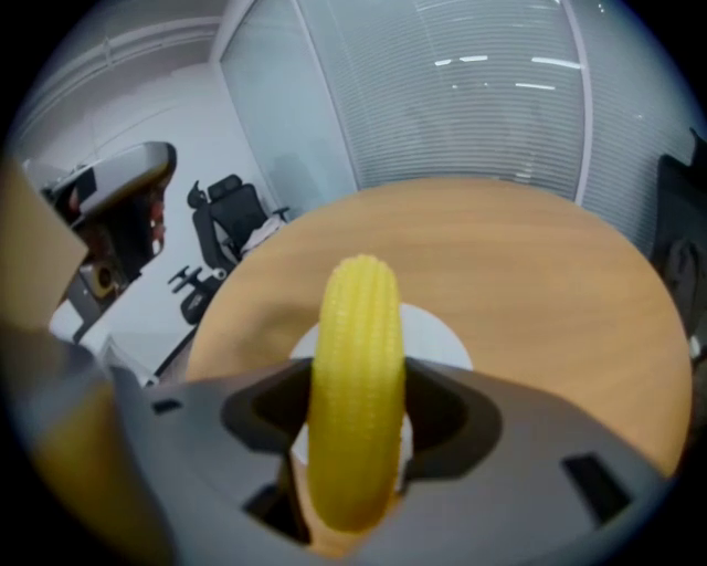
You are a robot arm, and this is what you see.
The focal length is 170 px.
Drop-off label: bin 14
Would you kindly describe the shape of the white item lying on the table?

It is round and looks like a flat disc.

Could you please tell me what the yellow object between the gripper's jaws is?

A corn cob

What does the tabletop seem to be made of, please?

Light brown wood

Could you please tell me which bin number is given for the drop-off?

Bin 14

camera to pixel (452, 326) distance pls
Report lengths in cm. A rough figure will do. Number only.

13

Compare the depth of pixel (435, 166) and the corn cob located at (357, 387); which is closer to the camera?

corn cob located at (357, 387)

